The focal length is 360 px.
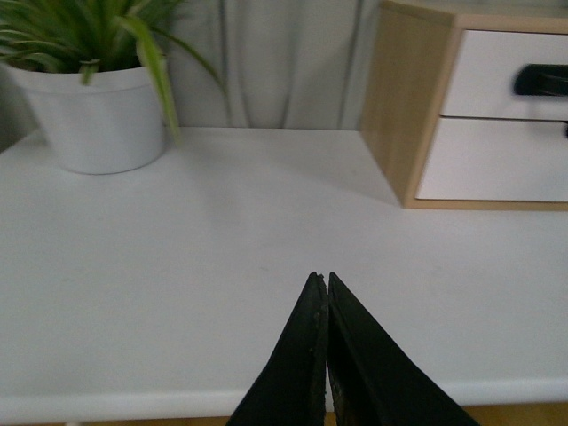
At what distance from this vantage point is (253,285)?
1.040 feet

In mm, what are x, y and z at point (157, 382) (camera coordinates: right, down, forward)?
(-85, 110, 235)

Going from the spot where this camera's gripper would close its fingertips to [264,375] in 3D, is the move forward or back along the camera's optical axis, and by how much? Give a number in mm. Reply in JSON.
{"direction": "back", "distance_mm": 39}

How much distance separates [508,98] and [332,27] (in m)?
0.30

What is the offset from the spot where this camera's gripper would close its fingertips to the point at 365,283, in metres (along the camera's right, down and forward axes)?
(0.065, 0.042, 0.224)

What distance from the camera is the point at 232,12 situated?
0.52 meters

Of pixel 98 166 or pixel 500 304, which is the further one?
pixel 98 166

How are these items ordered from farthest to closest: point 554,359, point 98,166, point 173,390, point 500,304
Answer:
point 98,166, point 500,304, point 554,359, point 173,390

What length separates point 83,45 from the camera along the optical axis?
0.39m

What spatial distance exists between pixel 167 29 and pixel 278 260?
1.359 feet

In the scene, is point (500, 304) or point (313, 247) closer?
point (500, 304)

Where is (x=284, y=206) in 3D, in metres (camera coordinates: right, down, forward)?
(0.001, -0.015, 0.434)

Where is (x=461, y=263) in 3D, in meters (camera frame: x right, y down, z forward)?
(0.178, 0.045, 0.354)

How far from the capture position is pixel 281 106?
62.0cm

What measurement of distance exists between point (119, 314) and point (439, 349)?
9.94 inches

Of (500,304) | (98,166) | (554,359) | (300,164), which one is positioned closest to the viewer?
(554,359)

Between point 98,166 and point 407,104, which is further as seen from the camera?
point 98,166

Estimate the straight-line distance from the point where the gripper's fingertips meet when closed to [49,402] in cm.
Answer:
22.5

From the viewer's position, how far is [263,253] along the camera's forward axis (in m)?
0.36

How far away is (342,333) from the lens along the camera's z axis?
0.07 meters

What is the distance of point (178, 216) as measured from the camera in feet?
1.33

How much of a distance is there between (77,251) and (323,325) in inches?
13.55

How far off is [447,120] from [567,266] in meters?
0.19

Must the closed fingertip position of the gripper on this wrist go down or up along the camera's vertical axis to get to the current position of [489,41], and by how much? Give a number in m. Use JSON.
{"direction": "up", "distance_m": 0.180}

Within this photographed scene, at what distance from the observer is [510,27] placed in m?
0.31

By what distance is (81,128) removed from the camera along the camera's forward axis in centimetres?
42.8

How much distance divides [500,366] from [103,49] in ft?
1.63
